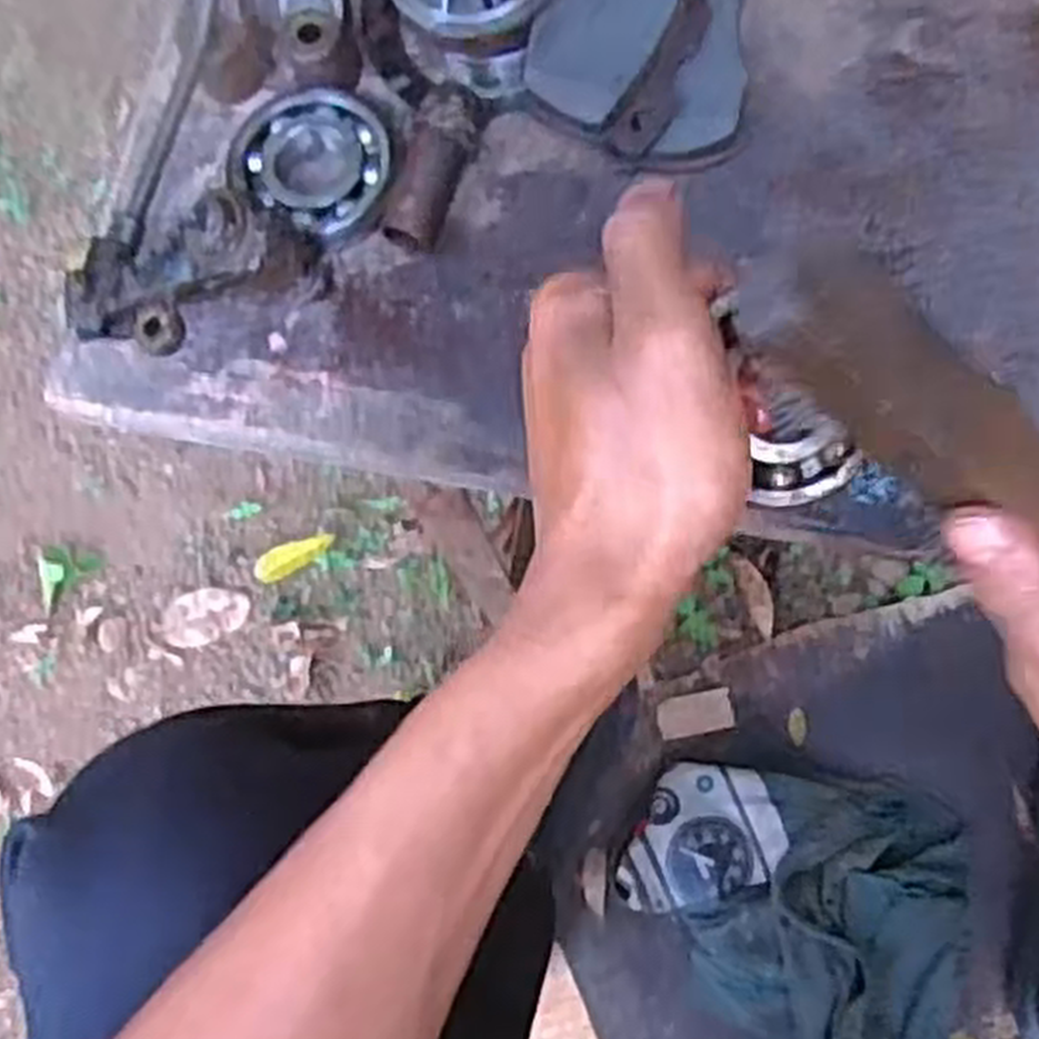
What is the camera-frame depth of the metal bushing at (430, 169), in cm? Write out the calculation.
Edge pixels: (459, 89), (406, 252)
Physical size across the line of sight: about 7.4 cm
Size in the image = sqrt((459 - 406)^2 + (252 - 89)^2) = 171 px
Focal length: about 1120 px
Depth = focal length * physical size / size in the image = 1120 * 7.4 / 171 = 48.5 cm
